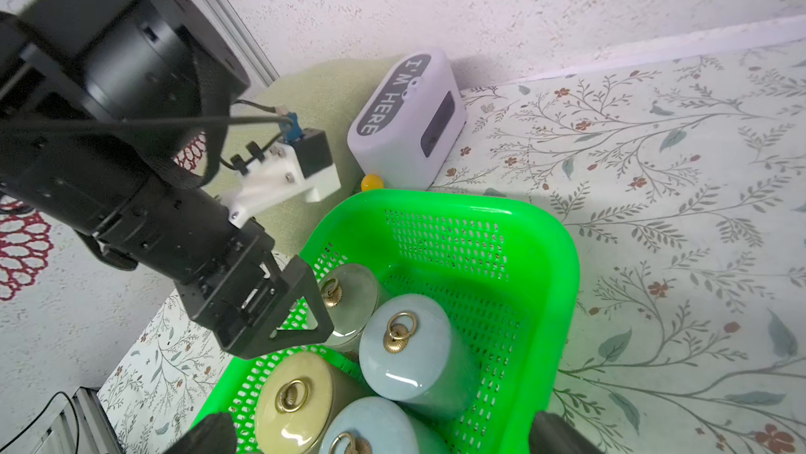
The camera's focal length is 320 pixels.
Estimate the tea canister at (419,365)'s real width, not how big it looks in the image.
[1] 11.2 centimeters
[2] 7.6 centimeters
2

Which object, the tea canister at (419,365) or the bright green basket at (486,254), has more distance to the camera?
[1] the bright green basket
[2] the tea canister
1

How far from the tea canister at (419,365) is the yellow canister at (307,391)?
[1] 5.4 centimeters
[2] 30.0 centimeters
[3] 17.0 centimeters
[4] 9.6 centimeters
4

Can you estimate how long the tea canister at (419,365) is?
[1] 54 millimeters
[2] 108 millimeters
2

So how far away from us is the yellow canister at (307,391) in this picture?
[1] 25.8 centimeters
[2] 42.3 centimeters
1

